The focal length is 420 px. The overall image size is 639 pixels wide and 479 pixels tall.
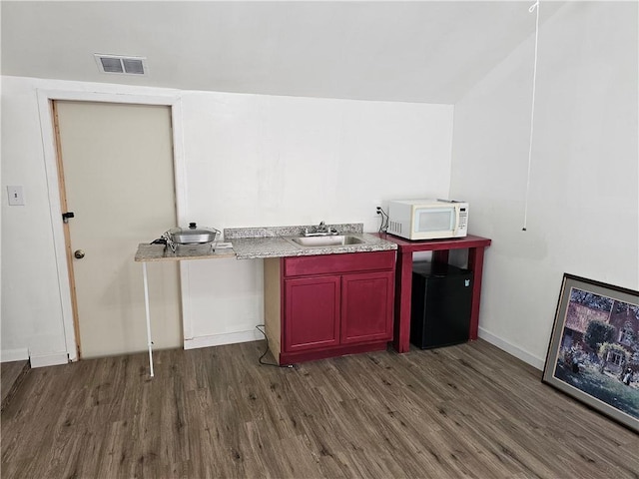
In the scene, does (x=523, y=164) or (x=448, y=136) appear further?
(x=448, y=136)

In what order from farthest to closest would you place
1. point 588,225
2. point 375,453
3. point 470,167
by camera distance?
point 470,167 → point 588,225 → point 375,453

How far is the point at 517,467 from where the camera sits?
81.7 inches

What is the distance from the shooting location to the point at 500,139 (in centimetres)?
328

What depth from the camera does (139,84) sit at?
2.92m

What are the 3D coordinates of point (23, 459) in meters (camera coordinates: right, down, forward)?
(-1.48, 1.10, 2.10)

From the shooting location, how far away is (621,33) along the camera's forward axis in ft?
7.93

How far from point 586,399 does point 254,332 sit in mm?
2380

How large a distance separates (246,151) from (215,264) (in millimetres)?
919

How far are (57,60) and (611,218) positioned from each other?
3.50 m

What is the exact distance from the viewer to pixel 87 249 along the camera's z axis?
3.05 metres

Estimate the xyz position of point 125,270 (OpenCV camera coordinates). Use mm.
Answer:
(-1457, 236, 3156)

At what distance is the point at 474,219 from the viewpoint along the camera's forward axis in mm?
3613

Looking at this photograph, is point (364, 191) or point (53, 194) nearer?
point (53, 194)

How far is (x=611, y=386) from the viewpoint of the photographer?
248cm

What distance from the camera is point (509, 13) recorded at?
2682mm

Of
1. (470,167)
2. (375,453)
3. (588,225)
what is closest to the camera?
(375,453)

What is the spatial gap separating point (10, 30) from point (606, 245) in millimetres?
3674

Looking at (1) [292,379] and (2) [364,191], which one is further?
(2) [364,191]

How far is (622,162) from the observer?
245cm

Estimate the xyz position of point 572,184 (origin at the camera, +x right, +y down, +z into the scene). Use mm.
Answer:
(1649, -361, 2740)

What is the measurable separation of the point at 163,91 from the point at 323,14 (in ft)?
4.22

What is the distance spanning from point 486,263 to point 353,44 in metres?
2.03
